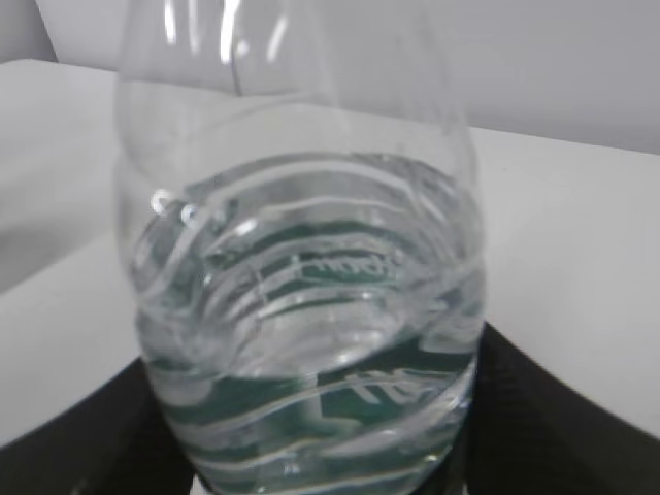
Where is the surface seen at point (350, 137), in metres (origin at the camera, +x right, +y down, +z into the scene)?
(0.013, -0.070, 0.385)

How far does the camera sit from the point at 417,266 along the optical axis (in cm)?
25.1

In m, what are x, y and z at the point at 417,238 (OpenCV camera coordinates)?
(0.045, 0.005, 0.269)

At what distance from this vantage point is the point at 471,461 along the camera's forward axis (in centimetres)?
10.3

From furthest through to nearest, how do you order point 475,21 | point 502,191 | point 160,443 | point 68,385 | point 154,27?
point 154,27
point 475,21
point 502,191
point 68,385
point 160,443

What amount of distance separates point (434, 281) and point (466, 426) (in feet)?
0.452

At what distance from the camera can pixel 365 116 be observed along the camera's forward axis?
41.6 centimetres

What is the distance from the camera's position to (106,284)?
0.260 metres

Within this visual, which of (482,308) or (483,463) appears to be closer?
(483,463)

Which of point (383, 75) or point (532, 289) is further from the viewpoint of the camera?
point (383, 75)

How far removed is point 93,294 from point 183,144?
0.185 m

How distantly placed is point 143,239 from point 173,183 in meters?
0.070

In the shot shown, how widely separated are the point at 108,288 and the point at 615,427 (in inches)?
9.48

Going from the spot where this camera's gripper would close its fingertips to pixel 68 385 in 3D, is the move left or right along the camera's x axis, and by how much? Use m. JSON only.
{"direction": "left", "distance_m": 0.105}

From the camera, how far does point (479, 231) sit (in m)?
0.269

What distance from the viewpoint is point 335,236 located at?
0.914ft

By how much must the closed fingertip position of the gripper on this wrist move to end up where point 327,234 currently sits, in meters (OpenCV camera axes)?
(-0.002, -0.022, 0.160)

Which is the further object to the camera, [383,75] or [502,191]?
[383,75]

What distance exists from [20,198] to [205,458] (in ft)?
1.069

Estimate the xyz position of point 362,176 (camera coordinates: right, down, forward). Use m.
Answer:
(0.020, -0.035, 0.334)

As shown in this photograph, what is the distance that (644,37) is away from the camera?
30.9cm

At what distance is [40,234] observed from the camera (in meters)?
0.309

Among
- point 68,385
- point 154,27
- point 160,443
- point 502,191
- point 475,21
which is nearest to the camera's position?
point 160,443

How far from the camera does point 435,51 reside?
39.0 centimetres

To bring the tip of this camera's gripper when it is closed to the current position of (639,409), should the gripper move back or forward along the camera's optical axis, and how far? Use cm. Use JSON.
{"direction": "forward", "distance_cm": 5.2}

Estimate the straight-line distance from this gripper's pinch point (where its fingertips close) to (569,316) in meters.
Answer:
0.135

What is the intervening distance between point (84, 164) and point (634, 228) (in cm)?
37.2
